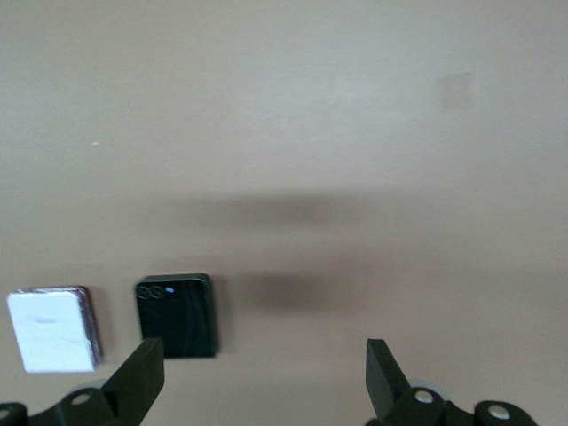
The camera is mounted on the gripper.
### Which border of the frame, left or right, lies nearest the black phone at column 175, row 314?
left

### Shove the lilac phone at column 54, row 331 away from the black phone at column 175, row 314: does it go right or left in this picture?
left

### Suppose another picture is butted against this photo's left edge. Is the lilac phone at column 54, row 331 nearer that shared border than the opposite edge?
yes

